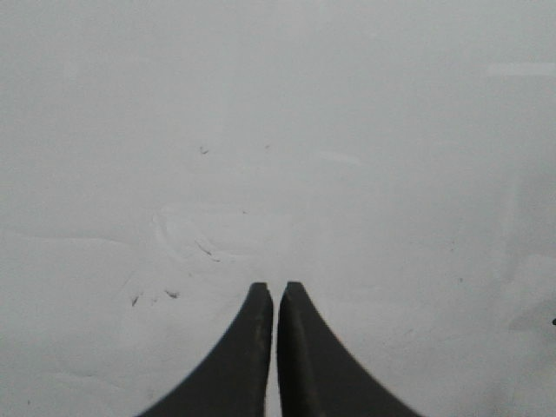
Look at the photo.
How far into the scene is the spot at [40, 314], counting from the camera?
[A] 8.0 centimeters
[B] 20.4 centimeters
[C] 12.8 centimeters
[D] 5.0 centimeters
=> B
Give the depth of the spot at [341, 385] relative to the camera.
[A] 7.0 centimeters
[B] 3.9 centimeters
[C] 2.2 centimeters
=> A
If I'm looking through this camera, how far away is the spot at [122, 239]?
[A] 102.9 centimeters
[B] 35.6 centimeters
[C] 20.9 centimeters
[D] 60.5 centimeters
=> C
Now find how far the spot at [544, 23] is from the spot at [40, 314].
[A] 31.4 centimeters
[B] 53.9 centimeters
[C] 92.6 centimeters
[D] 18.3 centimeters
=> A
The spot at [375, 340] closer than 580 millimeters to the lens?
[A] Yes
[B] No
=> A
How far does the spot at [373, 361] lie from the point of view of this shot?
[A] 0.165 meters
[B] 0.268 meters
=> B
